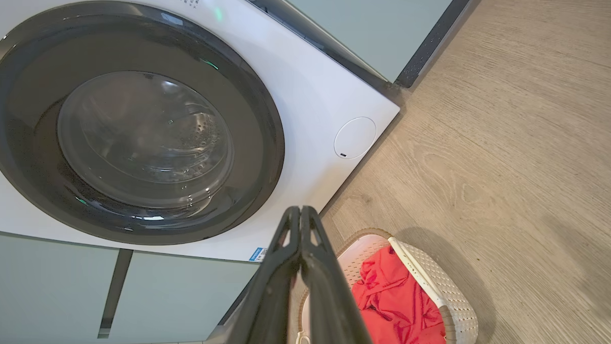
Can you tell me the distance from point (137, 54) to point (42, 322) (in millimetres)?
871

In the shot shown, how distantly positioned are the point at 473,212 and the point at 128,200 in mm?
690

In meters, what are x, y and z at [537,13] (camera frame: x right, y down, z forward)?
(0.430, -0.293, 0.451)

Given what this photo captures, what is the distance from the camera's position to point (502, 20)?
1.654ft

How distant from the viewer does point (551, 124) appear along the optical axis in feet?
1.29

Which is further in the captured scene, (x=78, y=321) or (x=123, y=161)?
(x=78, y=321)

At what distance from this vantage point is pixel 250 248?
747 millimetres

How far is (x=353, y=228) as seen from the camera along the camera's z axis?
2.196 ft

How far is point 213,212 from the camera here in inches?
23.45

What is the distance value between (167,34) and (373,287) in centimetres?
54.7

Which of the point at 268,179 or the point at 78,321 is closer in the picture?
the point at 268,179

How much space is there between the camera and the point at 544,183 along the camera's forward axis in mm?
379

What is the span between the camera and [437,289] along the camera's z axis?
0.33m

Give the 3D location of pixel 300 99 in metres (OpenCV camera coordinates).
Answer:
(-0.010, -0.148, 0.514)

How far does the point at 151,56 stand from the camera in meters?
0.38

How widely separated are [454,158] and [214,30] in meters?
0.50

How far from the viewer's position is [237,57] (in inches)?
15.72

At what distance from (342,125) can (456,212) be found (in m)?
0.29

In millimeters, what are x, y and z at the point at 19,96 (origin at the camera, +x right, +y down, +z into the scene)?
(-436, -115, 347)

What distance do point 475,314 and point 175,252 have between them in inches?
26.49

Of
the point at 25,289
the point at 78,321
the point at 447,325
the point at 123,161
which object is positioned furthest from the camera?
the point at 78,321

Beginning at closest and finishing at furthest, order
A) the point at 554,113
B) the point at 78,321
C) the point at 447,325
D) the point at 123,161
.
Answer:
1. the point at 447,325
2. the point at 554,113
3. the point at 123,161
4. the point at 78,321

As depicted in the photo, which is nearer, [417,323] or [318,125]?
[417,323]
